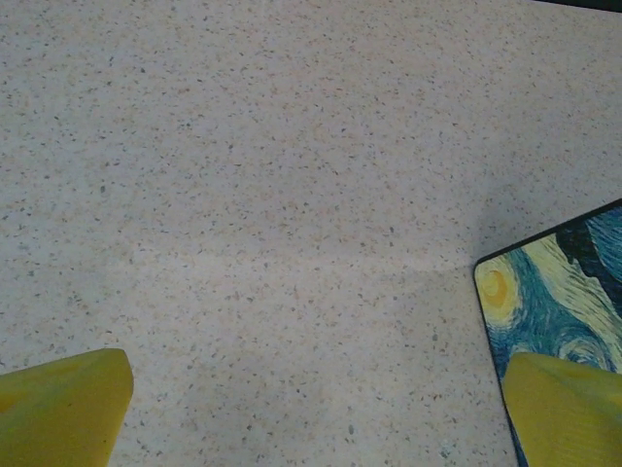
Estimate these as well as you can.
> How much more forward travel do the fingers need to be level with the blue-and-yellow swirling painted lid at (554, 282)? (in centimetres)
That'd be 11.6 centimetres.
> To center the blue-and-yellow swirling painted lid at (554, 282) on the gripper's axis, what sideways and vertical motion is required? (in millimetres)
Go 138 millimetres right and 52 millimetres down.
